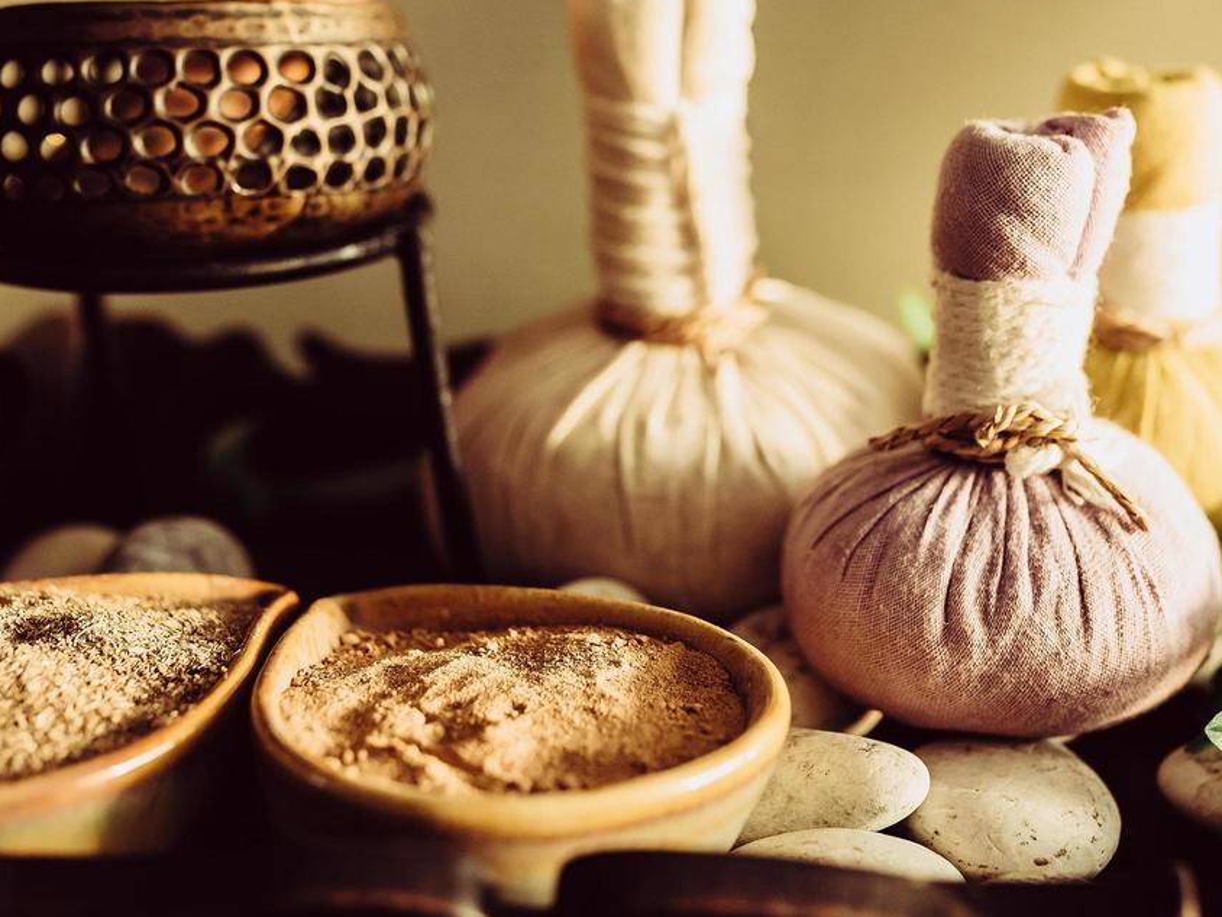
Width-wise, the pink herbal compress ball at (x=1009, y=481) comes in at 88 mm.
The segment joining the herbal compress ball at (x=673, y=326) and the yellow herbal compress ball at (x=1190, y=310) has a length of 148 mm.
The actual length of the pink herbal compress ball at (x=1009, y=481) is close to 145 mm.
